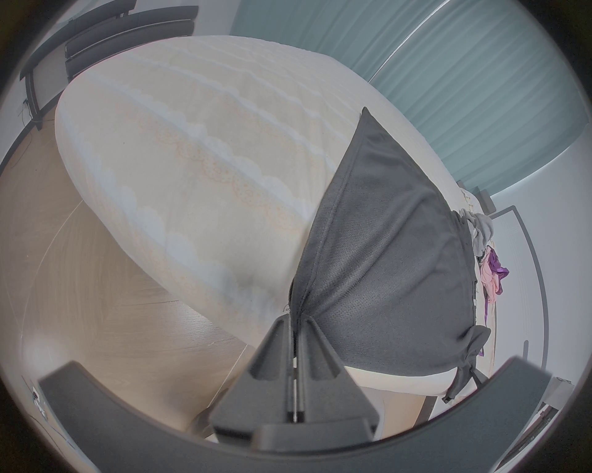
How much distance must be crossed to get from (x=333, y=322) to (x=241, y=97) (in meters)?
0.243

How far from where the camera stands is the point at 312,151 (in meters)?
0.156

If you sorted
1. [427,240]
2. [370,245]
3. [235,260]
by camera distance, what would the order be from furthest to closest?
1. [427,240]
2. [370,245]
3. [235,260]

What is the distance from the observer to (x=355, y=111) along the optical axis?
0.280m

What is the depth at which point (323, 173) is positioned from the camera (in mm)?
150

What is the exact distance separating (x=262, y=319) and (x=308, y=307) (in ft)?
0.102

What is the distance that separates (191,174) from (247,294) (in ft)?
0.294

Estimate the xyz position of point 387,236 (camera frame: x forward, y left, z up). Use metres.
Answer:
(0.152, -0.096, -0.001)

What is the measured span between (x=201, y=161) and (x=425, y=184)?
0.373m

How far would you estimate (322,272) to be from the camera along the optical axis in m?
0.113

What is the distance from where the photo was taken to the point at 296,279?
0.343 ft

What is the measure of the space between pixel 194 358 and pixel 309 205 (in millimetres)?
530

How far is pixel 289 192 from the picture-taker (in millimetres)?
126

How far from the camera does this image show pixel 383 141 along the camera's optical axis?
245mm

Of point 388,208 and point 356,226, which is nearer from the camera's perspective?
point 356,226

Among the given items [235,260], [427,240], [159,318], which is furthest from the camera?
[159,318]

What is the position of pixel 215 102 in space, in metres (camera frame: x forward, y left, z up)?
(0.124, 0.081, 0.138)

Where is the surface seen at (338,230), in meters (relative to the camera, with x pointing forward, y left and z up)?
(0.131, -0.036, 0.005)

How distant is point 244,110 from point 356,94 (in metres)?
0.462

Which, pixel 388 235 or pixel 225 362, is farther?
pixel 225 362

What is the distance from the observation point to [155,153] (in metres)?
0.087

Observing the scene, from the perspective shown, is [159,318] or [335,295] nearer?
[335,295]

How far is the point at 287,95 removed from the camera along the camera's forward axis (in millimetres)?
185
